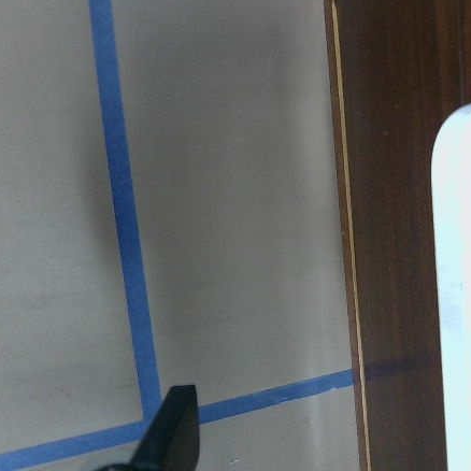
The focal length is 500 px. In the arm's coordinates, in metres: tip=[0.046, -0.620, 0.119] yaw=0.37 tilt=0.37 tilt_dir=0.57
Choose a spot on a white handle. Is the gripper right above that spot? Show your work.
White handle: at (461, 277)
Spot straight below the gripper: (251, 311)
Gap right in the image ~ 0.016 m
Gap up in the image ~ 0.042 m
Image right, in the arm's axes = (cos(yaw), sin(yaw)) = (cos(0.37), sin(0.37)) = (0.932, 0.362)
Image up, in the arm's axes = (-sin(yaw), cos(yaw)) = (-0.362, 0.932)
Move = gap right * image right + gap up * image up = 0.016 * (0.932, 0.362) + 0.042 * (-0.362, 0.932) = (0.000, 0.045) m
Goal = tip + move = (0.046, -0.620) + (0.000, 0.045) = (0.046, -0.575) m
Length of the move = sqrt(0.000**2 + 0.045**2) = 0.045 m
Lined up (within 0.02 m)? 0.045 >= 0.02, so no
